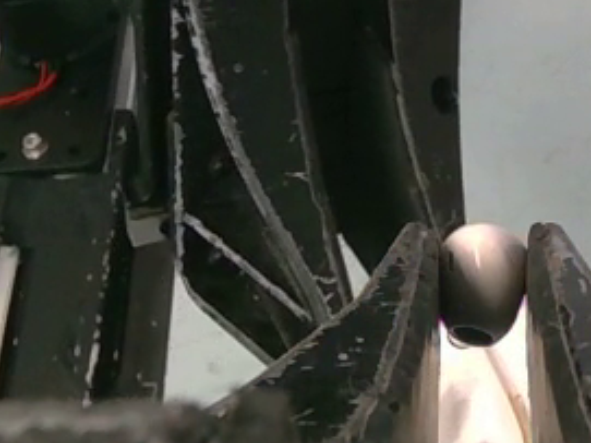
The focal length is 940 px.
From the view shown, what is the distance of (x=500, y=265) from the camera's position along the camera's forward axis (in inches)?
5.42

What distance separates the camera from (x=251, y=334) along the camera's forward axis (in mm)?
243

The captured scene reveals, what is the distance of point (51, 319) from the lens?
0.517 meters

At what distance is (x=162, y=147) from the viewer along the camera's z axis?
245mm

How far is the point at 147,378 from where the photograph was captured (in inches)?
19.63

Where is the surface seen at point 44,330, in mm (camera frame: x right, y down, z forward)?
(-122, 53, 513)

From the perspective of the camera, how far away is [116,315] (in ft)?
1.696

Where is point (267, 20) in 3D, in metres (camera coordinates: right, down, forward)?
(-0.006, -0.043, 0.203)

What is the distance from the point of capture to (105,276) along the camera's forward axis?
524mm

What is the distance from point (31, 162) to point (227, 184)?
34.9 cm

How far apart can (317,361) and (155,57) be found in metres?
0.149

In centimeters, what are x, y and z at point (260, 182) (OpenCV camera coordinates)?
(-0.7, -0.9, 20.9)

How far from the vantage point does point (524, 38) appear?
55.9 cm

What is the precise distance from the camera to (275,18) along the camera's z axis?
20.4cm

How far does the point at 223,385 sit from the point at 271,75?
0.984 feet

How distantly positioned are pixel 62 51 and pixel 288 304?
0.391 metres

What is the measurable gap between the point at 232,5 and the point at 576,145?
362mm
